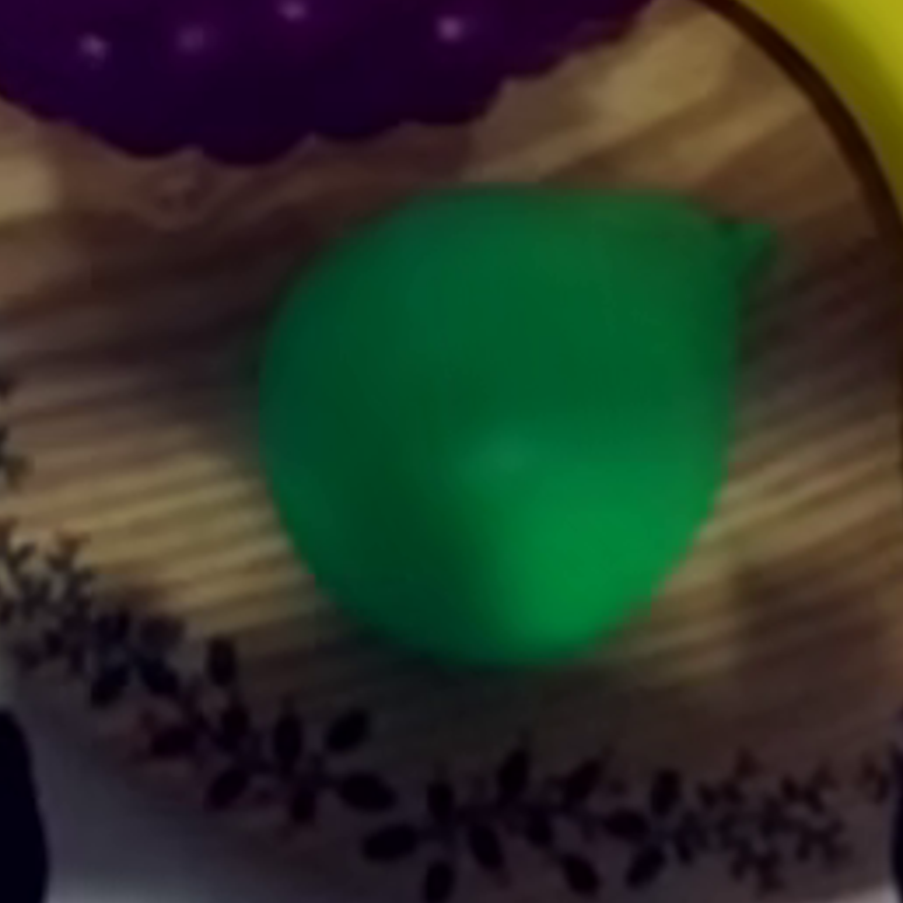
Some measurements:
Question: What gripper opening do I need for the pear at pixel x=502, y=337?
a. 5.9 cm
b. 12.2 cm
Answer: a

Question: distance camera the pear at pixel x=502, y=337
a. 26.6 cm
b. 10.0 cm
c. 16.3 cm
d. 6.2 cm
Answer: c

